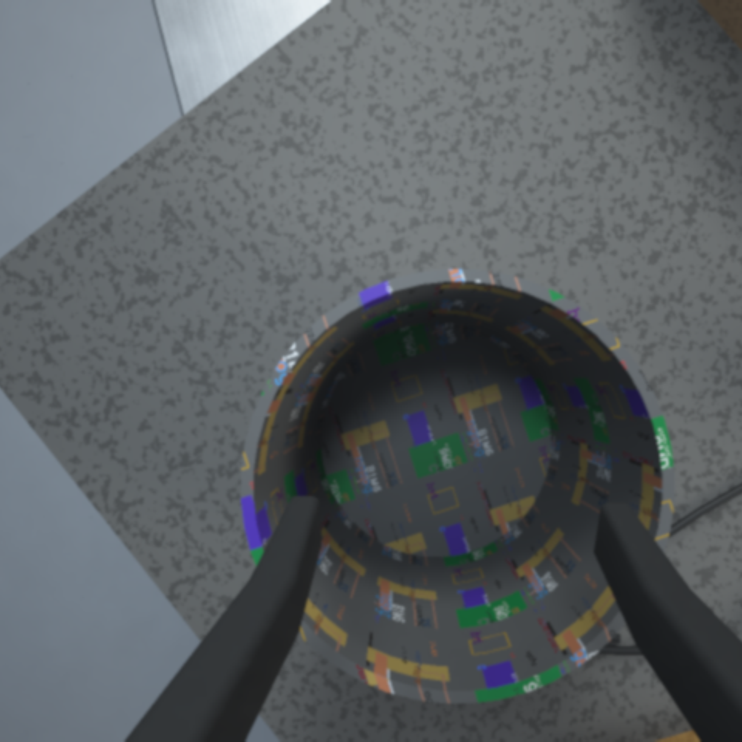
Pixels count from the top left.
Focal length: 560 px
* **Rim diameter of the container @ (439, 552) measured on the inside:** 11.8 cm
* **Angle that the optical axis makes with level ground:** 87 deg
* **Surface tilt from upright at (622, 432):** 1 deg
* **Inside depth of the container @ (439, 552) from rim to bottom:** 10.5 cm
